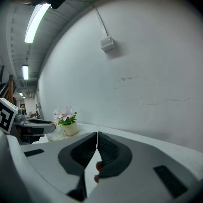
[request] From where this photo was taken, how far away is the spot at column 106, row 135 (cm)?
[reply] approx. 9.1 centimeters
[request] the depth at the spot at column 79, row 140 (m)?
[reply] approx. 0.072 meters
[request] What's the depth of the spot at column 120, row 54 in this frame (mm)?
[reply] approx. 295 millimeters
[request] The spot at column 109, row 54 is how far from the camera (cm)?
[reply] approx. 32.5 centimeters
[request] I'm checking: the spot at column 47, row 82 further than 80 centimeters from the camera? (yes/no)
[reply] yes
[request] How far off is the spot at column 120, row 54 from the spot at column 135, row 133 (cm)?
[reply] approx. 47.5 centimeters
